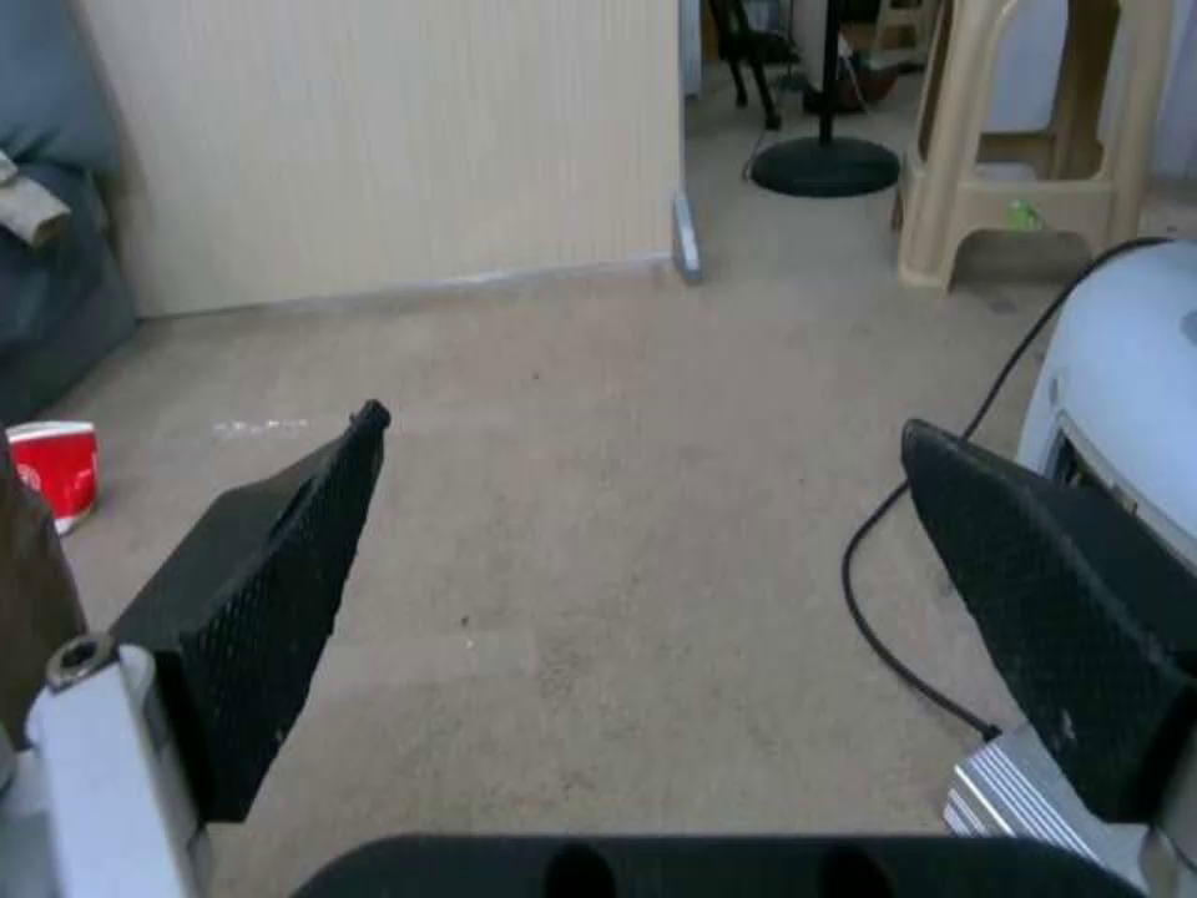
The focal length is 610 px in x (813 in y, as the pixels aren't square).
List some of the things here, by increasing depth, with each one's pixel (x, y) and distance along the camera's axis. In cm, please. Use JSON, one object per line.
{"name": "white rounded machine", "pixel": [1112, 409], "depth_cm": 46.9}
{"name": "red paper cup", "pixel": [55, 459], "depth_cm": 79.0}
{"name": "beige plastic stool", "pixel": [958, 180], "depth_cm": 105.2}
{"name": "beige partition panel", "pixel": [278, 150], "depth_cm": 119.9}
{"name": "black round stand base", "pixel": [843, 166], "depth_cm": 158.2}

